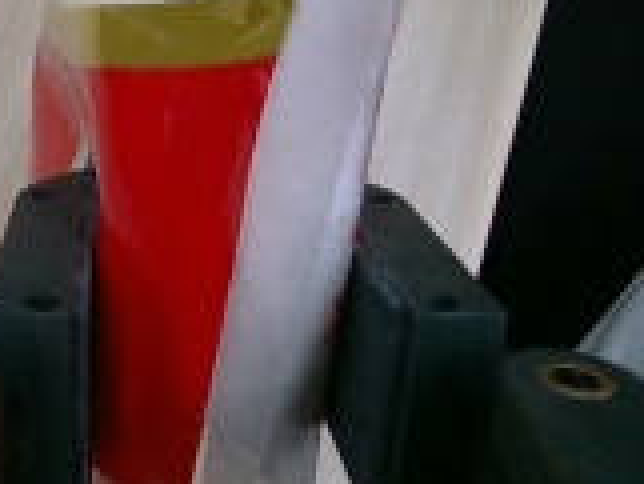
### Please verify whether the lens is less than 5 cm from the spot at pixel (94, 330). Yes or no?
no

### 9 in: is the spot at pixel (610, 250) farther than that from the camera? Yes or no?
yes

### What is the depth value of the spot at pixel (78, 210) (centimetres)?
I'd say 10.0 cm.

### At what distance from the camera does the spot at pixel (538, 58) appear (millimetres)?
Around 385 mm.

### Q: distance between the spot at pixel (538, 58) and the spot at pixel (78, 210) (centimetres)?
Estimated: 31.6 cm.

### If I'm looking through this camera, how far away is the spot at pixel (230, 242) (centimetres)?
That's 8.4 cm.

